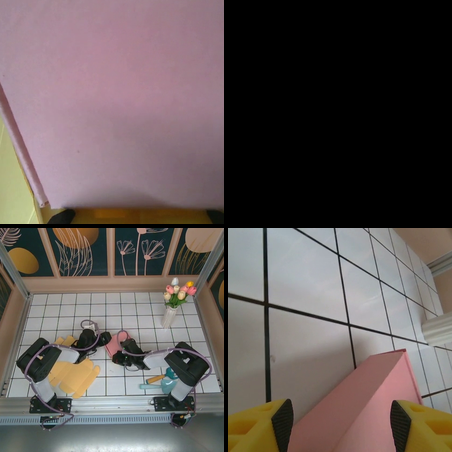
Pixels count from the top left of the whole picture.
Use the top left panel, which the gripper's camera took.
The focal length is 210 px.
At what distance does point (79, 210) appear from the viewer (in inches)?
2.58

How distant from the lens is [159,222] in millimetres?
56

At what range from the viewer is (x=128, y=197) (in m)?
0.066

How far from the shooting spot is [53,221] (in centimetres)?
6.0

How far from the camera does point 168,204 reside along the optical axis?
0.056 metres

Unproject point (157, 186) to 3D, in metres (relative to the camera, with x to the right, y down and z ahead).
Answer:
(0.014, 0.023, 0.066)

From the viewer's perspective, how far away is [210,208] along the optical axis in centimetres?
5.6

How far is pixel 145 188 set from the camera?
0.222 ft

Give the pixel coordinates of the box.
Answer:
(146, 84)

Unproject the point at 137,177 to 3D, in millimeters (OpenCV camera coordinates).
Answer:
(8, 21, 68)

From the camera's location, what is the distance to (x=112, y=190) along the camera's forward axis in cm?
7.0
